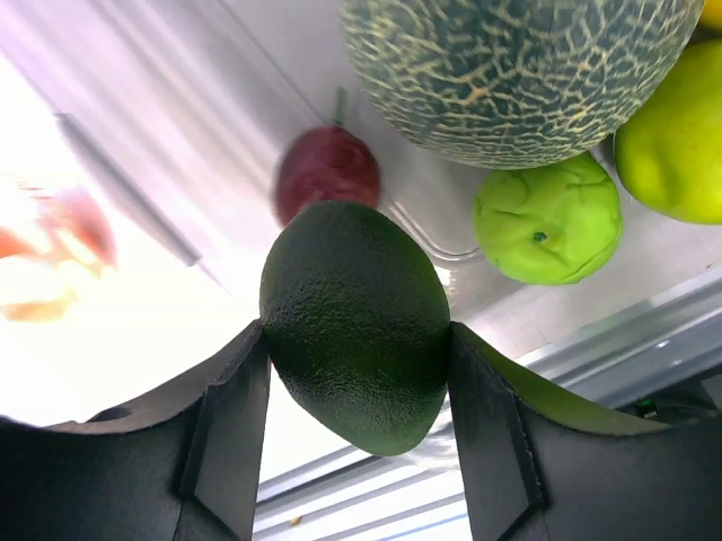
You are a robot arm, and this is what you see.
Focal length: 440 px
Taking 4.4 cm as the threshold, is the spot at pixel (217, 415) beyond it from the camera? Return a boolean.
true
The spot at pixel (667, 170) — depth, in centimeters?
17.0 cm
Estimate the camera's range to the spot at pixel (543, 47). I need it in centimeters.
11.3 cm
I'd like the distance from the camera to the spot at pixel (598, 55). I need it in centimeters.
11.4 cm
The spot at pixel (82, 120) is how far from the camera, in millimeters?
301 mm
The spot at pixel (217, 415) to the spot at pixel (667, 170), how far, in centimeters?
18.2 cm
